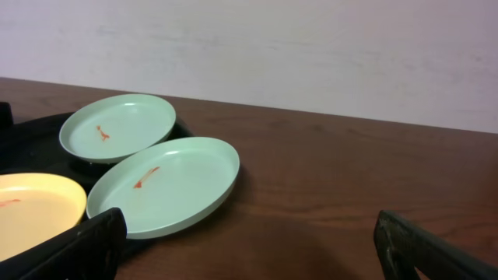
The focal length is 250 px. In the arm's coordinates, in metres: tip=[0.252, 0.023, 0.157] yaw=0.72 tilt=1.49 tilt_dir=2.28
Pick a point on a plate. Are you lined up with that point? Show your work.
Plate: pixel (168, 185)
Where the gripper would land if lowered straight down: below the image
Error right in the image ≈ -0.101 m
Error up in the image ≈ 0.199 m
Image right, in the arm's axes = (cos(yaw), sin(yaw)) = (cos(0.72), sin(0.72)) = (0.752, 0.659)
Image up, in the arm's axes = (-sin(yaw), cos(yaw)) = (-0.659, 0.752)
Move = error right × image right + error up × image up = -0.101 × (0.752, 0.659) + 0.199 × (-0.659, 0.752) = (-0.207, 0.083) m
Target = tip + move = (0.252, 0.023) + (-0.207, 0.083) = (0.045, 0.106) m
Distance to move = √((-0.207)² + 0.083²) = 0.223 m
Lined up (within 0.02 m)? 0.223 ≥ 0.02, so no
